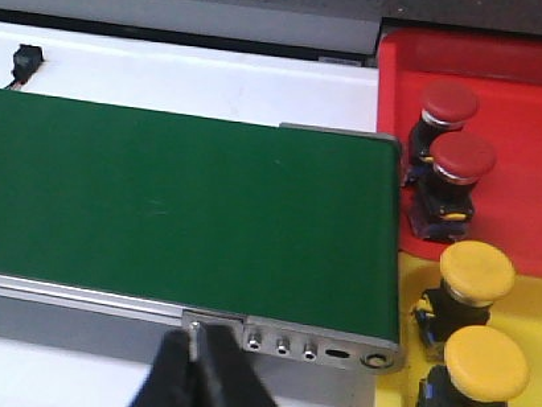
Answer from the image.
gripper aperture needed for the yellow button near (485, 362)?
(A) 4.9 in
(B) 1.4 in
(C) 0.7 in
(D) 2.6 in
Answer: B
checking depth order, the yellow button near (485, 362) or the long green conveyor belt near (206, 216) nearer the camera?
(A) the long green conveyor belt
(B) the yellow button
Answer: B
